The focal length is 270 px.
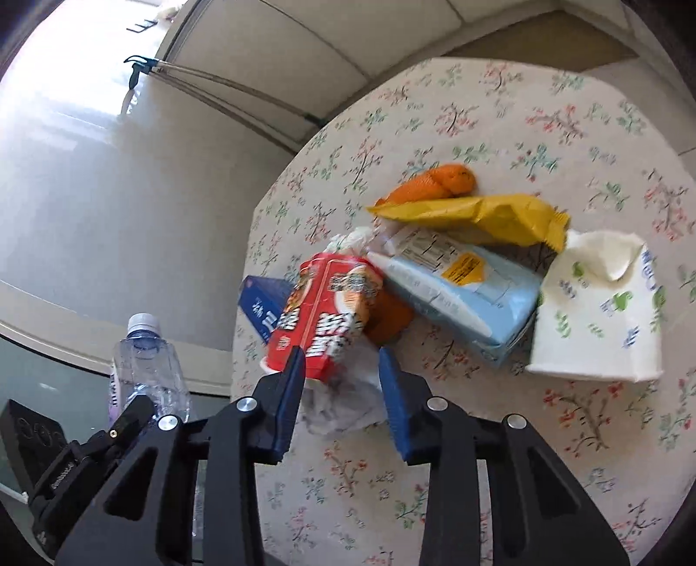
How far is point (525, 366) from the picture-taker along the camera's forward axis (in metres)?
0.131

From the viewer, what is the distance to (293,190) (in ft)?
1.287

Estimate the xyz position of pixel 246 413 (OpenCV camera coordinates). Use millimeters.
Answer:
(-29, 37, 70)

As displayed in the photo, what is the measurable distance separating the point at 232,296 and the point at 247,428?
1.930ft

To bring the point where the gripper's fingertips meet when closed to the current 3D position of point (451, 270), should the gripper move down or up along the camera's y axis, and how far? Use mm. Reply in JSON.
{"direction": "up", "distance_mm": 47}

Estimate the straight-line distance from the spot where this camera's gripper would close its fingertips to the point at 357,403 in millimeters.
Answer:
46

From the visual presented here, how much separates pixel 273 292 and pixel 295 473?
20.2 centimetres

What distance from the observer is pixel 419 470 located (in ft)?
0.512

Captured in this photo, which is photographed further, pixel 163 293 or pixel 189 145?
pixel 189 145

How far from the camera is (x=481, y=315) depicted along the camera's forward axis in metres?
0.121

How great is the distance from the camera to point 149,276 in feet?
1.539

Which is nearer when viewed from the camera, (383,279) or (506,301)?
(506,301)

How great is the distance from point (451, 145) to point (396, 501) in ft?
1.016

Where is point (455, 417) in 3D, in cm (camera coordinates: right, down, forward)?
(3.3, 3.8, 6.7)

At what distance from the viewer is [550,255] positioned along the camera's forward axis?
133mm

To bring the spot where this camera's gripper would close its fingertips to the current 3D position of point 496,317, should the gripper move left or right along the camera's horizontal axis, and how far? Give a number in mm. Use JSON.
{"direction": "right", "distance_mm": 75}

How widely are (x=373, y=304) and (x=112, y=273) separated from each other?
21.86 inches

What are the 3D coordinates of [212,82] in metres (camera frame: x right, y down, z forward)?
(-0.448, -0.707, 0.641)

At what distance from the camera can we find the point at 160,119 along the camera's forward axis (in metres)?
0.530

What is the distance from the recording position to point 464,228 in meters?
0.141

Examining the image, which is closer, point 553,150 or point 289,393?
point 289,393

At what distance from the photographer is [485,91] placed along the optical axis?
0.195 meters

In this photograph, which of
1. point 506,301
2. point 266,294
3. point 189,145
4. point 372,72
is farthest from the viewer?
point 372,72

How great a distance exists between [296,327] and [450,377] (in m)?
0.108

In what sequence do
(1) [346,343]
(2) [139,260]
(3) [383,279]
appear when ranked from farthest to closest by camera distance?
(2) [139,260] > (3) [383,279] > (1) [346,343]

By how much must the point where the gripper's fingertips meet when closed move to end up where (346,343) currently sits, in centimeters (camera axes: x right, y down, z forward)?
(0.1, -0.6, 1.5)
